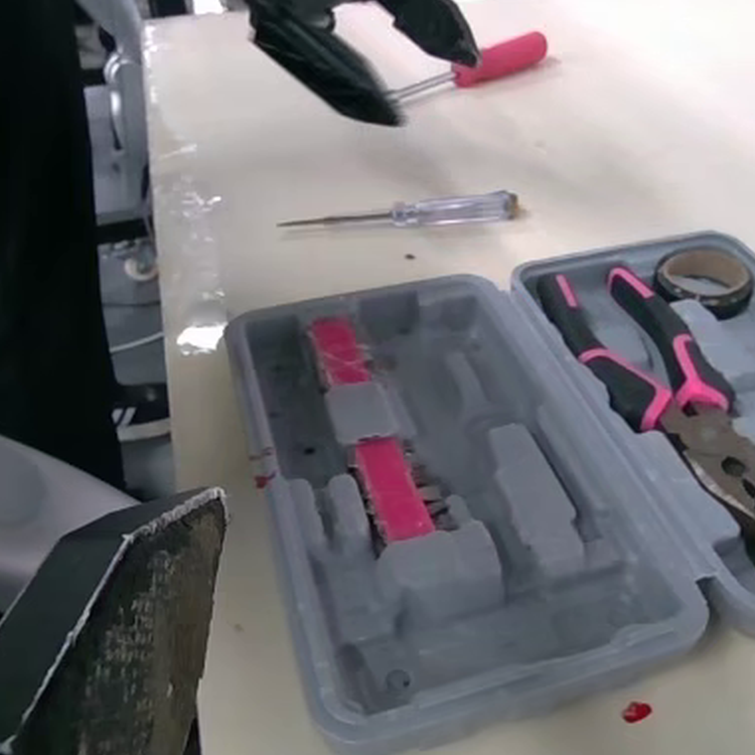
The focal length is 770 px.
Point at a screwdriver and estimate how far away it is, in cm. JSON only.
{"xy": [501, 205], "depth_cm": 42.9}
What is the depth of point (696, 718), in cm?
22.0
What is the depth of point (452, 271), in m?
0.387
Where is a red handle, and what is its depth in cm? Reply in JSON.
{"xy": [523, 52], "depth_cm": 56.3}
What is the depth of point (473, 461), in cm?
28.2
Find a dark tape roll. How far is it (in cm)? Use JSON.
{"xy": [708, 265], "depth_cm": 36.2}
